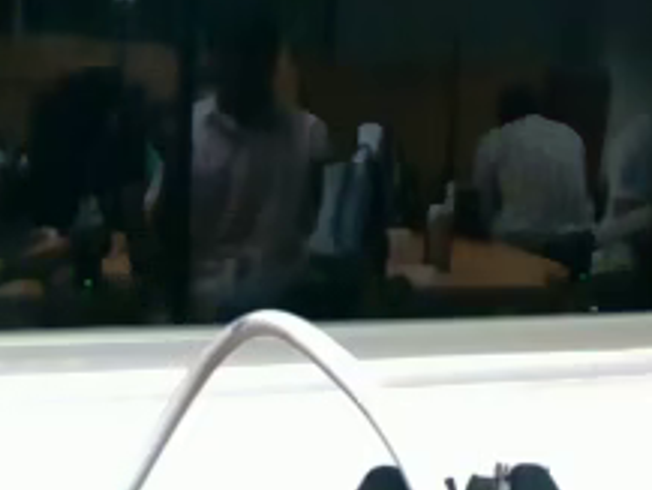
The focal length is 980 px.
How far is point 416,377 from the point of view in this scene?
564 mm

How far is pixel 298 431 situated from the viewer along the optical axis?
55.1 cm

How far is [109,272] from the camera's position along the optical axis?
59.8 cm

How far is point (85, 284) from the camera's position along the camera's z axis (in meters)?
0.60

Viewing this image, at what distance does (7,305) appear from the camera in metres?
0.59

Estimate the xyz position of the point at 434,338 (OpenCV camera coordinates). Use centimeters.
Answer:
(6.7, 5.6, 59.7)

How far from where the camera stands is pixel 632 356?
1.977 feet

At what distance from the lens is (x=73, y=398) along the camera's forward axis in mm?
524

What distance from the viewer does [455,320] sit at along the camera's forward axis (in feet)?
2.05

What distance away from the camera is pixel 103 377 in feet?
1.74
